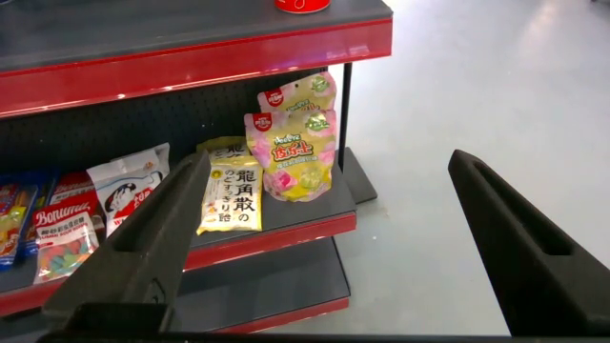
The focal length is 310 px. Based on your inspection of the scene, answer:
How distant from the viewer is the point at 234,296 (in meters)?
0.959

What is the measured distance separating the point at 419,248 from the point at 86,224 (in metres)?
1.008

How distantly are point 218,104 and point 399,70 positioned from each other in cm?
129.4

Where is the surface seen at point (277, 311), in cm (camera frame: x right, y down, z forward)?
(-8.1, 41.3, 93.7)

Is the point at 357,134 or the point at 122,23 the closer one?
the point at 122,23

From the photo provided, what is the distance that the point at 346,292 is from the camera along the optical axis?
0.963 m

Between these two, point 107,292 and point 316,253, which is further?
point 316,253

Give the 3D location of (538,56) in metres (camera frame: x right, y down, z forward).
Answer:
(1.359, -0.680, 1.809)

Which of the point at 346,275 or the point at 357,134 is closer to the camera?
the point at 346,275

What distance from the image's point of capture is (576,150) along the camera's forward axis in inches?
56.20

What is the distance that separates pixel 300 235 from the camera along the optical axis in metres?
0.668

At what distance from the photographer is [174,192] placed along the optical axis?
0.101m

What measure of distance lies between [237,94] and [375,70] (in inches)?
47.30

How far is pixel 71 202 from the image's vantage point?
0.652 metres

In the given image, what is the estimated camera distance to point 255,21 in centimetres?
33.6

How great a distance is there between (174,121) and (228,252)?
0.338m

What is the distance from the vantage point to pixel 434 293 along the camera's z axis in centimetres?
104.1
